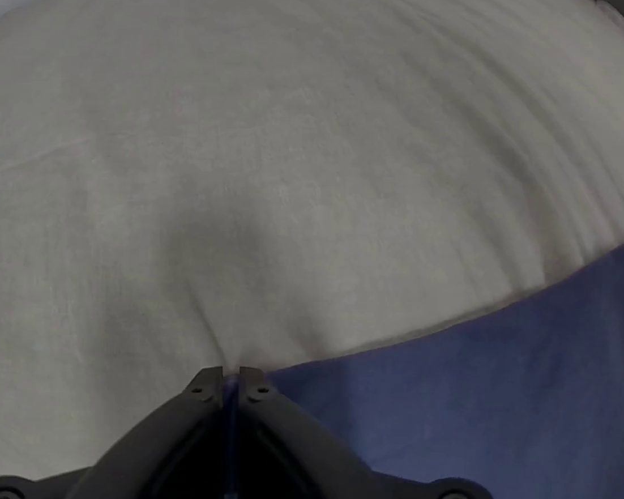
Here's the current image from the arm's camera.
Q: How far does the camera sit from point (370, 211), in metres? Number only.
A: 0.163
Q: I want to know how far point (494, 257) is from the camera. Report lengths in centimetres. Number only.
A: 15.9
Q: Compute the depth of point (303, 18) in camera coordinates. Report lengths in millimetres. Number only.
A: 267
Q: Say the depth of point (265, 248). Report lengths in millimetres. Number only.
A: 149
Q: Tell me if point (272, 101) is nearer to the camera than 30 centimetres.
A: yes
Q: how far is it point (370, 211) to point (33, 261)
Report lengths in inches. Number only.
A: 7.3
